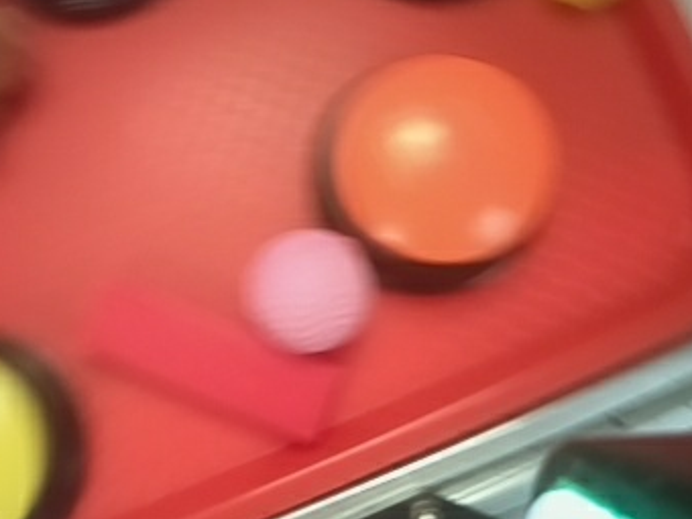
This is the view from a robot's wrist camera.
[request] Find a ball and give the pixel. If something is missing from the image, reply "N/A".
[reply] column 308, row 290
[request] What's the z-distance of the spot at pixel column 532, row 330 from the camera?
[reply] The spot at pixel column 532, row 330 lies at roughly 26.3cm from the camera.
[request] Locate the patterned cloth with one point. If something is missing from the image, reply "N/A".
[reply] N/A
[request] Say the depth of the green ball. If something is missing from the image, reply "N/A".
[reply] N/A
